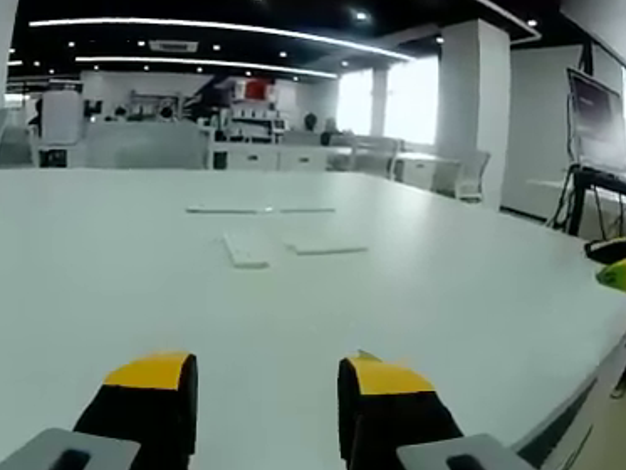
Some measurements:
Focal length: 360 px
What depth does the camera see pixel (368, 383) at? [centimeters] 9.3cm
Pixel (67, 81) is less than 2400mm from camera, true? no
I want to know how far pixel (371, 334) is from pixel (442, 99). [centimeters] 480.3cm
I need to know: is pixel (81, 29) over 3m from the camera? yes
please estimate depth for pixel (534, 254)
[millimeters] 516mm
